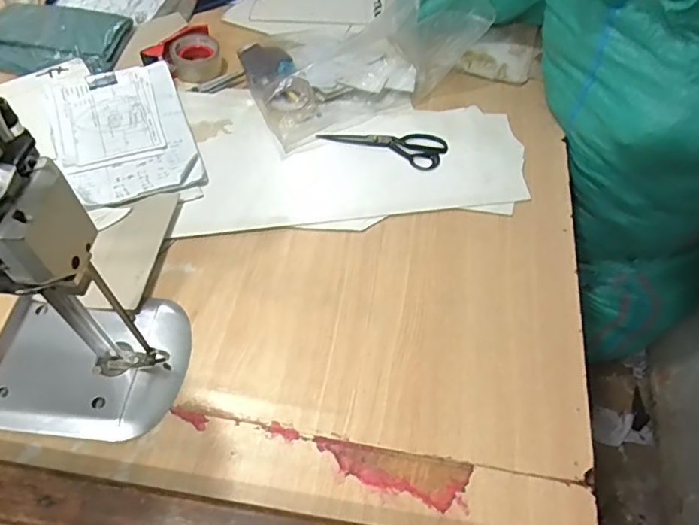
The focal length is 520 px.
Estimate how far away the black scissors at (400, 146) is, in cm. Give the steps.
Opposite edges: (317, 138), (441, 138)
True span across the line of sight ≈ 22.0 cm
Span in pixels = 441 - 317 = 124 px
Depth = focal length · true span / span in pixels = 520 · 22.0 / 124 = 92.3 cm
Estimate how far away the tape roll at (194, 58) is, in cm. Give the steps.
Opposite edges: (167, 58), (222, 58)
True span across the line of sight ≈ 10.6 cm
Span in pixels = 222 - 167 = 55 px
Depth = focal length · true span / span in pixels = 520 · 10.6 / 55 = 100.2 cm
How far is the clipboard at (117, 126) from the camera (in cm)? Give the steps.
Opposite edges: (55, 152), (188, 123)
True span across the line of sight ≈ 23.4 cm
Span in pixels = √((188 - 55)² + (152 - 123)²) = 136 px
Depth = focal length · true span / span in pixels = 520 · 23.4 / 136 = 89.5 cm
